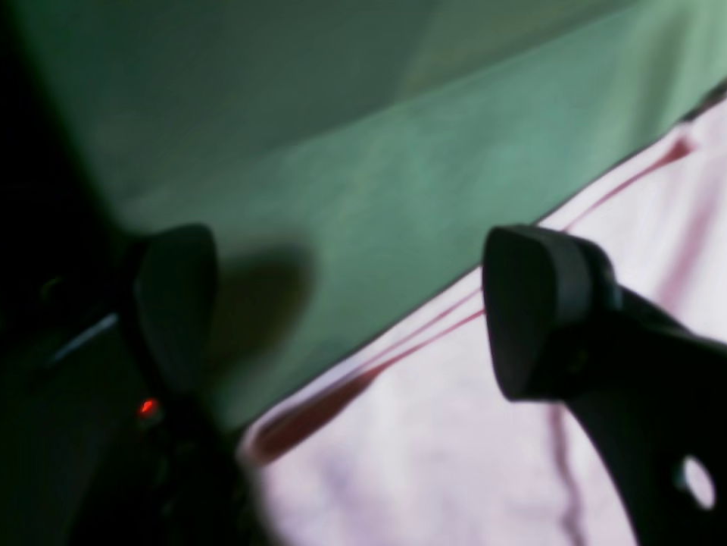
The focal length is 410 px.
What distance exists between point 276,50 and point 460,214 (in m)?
0.097

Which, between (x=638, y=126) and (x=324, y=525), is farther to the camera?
(x=638, y=126)

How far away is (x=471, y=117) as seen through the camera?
6.98 inches

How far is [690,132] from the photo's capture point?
0.834ft

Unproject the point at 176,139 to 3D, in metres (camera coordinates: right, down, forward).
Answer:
(-0.058, -0.042, 0.127)

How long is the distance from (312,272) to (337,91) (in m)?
0.066

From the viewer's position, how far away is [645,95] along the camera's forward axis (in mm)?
229

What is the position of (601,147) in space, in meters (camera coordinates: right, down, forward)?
(0.124, -0.065, 0.217)

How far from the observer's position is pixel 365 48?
152mm

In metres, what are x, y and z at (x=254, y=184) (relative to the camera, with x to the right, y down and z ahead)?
(-0.037, -0.030, 0.139)

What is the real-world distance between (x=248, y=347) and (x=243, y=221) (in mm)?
43

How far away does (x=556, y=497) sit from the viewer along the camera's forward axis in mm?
228

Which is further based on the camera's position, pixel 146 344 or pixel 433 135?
pixel 433 135

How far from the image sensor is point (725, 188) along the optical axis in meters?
0.280

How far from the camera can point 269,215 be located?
5.61 inches

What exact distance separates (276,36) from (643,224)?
0.730 ft

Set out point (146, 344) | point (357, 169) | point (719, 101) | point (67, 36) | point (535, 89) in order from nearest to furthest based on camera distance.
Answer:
point (146, 344)
point (67, 36)
point (357, 169)
point (535, 89)
point (719, 101)

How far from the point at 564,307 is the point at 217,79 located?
12.1 cm

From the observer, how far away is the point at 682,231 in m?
0.261

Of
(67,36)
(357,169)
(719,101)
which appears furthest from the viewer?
(719,101)

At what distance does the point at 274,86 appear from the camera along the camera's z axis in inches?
5.47

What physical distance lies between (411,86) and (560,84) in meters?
0.085
